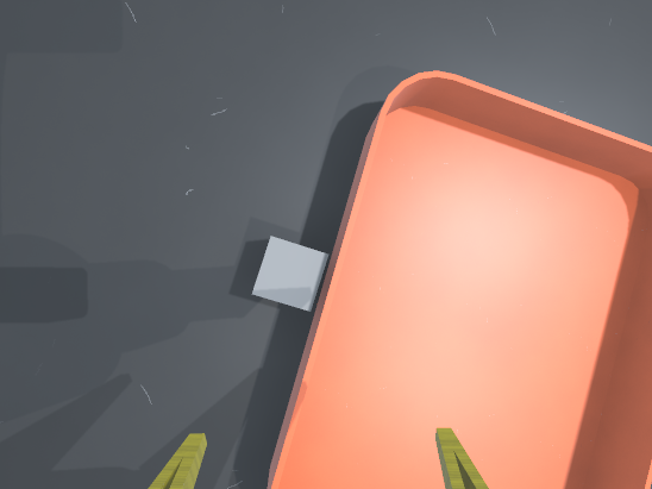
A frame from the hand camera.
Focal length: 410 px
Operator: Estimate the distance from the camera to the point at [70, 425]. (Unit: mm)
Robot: About 249mm.
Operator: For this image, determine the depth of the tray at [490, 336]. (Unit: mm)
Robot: About 263mm.
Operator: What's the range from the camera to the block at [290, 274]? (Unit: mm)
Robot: About 227mm.
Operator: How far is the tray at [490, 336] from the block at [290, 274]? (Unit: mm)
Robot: About 140mm.
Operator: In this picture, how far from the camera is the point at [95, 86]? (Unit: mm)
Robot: About 256mm.
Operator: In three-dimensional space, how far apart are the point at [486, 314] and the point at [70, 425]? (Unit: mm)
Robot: About 259mm.
